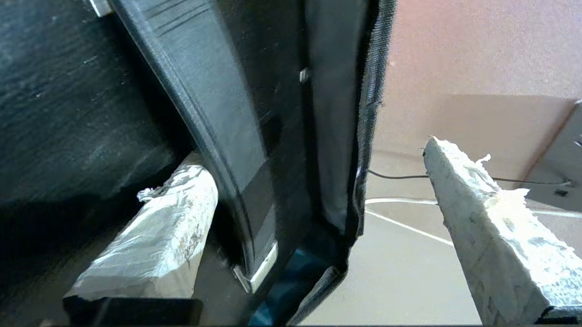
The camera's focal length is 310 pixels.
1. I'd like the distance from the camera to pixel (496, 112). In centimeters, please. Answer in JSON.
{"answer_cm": 36.3}
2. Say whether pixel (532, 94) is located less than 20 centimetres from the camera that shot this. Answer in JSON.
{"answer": false}
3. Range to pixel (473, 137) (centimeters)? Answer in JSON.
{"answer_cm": 40.2}
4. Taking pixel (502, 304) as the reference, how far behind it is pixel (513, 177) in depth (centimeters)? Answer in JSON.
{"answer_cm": 32.1}
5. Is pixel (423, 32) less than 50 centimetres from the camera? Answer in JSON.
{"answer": true}
